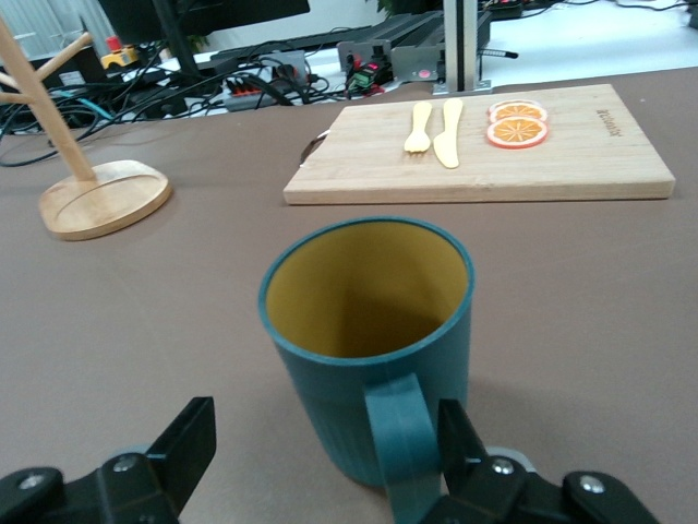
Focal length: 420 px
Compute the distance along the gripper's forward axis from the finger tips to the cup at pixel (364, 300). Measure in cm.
4.8 cm
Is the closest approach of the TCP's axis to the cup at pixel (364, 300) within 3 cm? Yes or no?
no
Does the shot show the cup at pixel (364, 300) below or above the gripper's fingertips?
above
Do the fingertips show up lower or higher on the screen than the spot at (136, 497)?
higher
